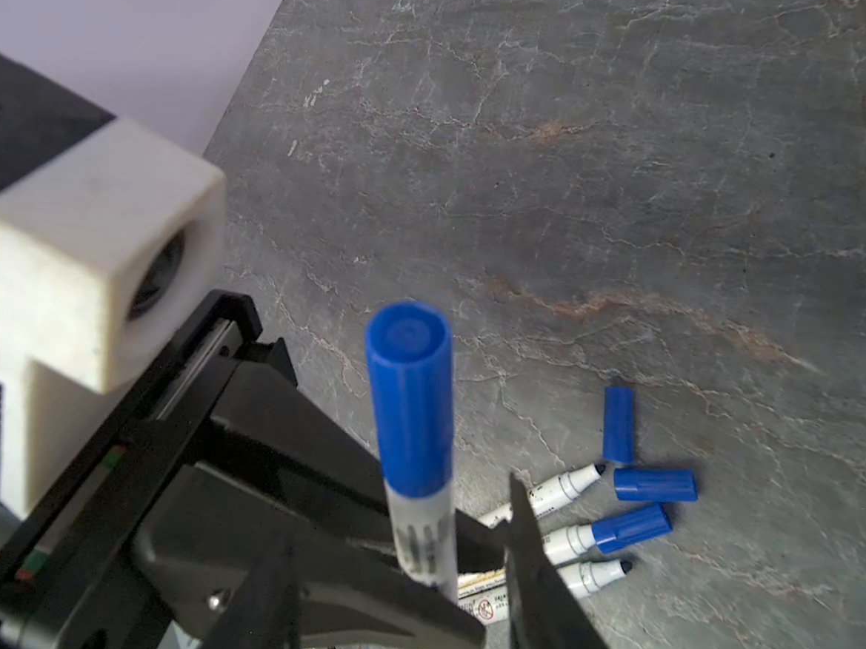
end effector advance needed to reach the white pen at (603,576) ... 8.8 cm
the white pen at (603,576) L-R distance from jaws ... 9.7 cm right
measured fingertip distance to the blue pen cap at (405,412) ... 3.2 cm
